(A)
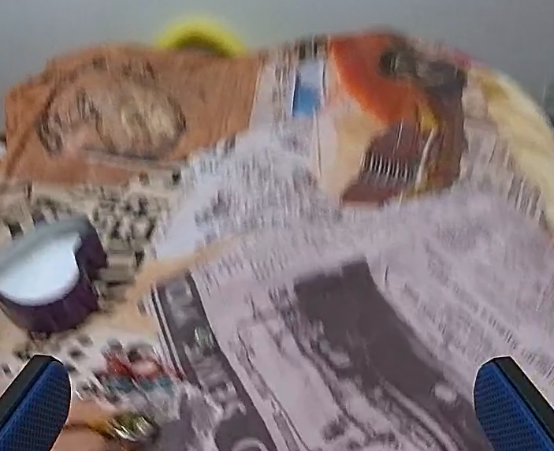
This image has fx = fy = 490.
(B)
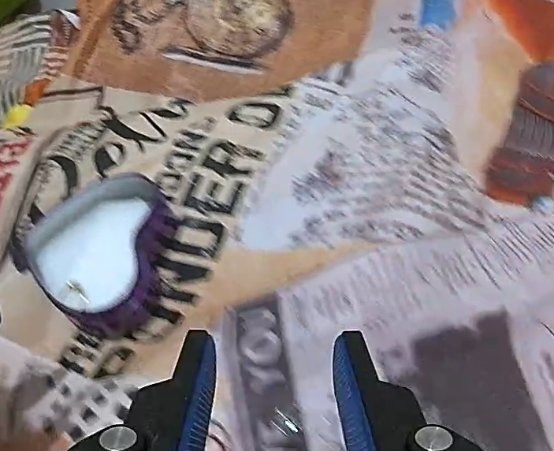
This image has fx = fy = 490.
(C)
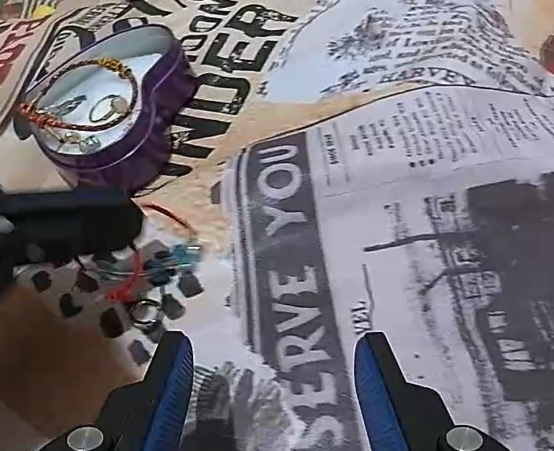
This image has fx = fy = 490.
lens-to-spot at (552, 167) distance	7.0 inches
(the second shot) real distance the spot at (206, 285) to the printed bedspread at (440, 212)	5.7 inches
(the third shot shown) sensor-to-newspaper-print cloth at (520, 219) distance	6.8 inches
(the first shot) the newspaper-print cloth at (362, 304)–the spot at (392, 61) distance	21.0 inches
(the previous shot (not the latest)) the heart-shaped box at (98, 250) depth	11.5 inches
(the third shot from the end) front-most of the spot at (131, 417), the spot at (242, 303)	the spot at (131, 417)
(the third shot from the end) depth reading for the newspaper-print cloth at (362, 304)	12.0 inches
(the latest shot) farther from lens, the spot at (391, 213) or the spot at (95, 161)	the spot at (95, 161)
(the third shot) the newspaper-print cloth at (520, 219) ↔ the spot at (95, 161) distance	7.5 inches
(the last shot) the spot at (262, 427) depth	5.1 inches
